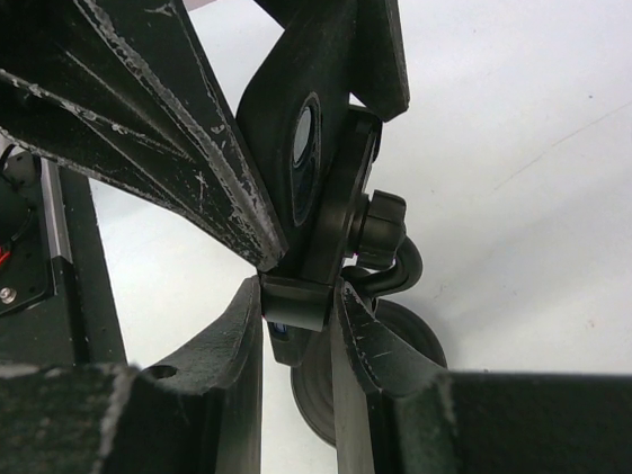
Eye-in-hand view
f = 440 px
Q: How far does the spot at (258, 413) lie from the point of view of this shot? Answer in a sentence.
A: In camera coordinates, the spot at (258, 413) has a depth of 0.110 meters.
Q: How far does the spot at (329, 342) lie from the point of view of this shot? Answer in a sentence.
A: In camera coordinates, the spot at (329, 342) has a depth of 0.338 meters.
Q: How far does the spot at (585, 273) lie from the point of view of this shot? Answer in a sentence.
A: In camera coordinates, the spot at (585, 273) has a depth of 0.357 meters.
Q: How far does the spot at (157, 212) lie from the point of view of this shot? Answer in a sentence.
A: In camera coordinates, the spot at (157, 212) has a depth of 0.445 meters.
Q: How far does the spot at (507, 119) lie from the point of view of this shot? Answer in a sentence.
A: In camera coordinates, the spot at (507, 119) has a depth of 0.445 meters.
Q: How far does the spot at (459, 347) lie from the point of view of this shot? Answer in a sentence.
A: In camera coordinates, the spot at (459, 347) has a depth of 0.340 meters.
